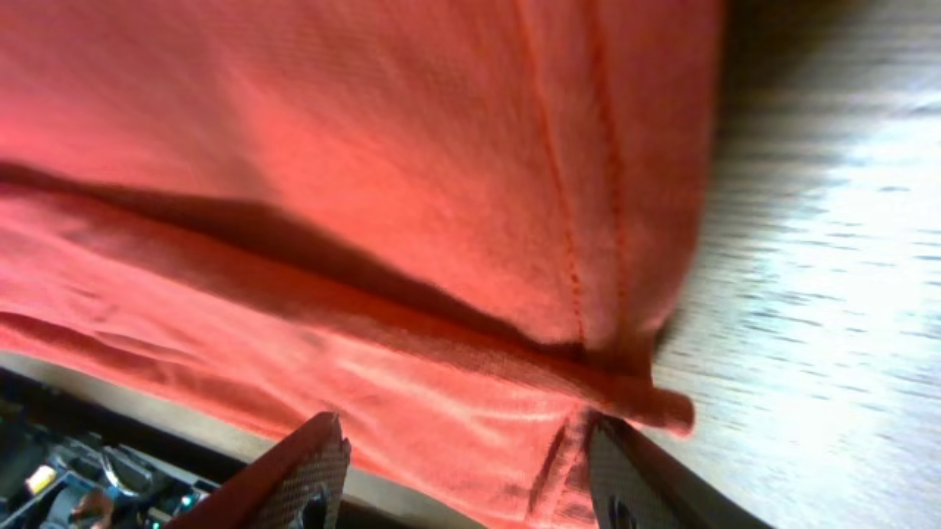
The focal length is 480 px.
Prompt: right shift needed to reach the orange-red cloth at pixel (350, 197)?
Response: nope

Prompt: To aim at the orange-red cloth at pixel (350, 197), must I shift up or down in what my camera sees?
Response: up

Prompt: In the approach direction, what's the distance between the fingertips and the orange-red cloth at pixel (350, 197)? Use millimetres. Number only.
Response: 9

